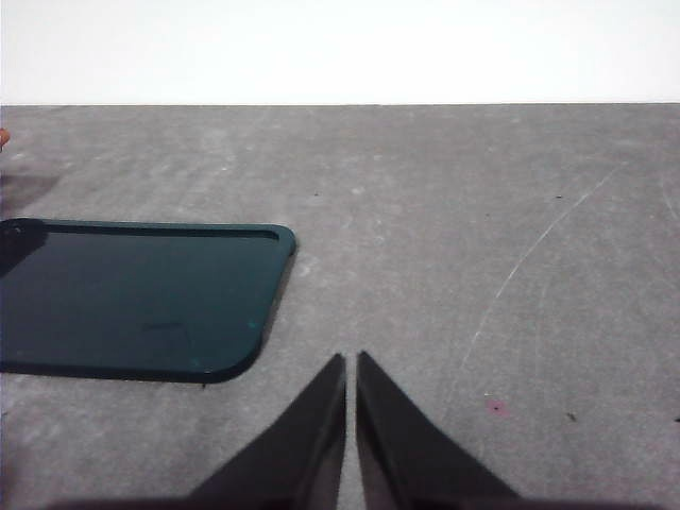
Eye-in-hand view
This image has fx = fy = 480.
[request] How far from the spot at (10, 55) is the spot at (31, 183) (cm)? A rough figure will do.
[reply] The distance is about 33 centimeters.
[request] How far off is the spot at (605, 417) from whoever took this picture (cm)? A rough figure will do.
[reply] Roughly 24 centimeters.
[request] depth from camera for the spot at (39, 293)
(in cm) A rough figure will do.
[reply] Approximately 34 centimeters.
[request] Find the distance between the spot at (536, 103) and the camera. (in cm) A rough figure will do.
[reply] About 67 centimeters from the camera.
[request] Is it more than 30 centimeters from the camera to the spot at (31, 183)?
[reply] yes
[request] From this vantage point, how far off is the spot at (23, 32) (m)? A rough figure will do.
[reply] 0.67 meters from the camera.
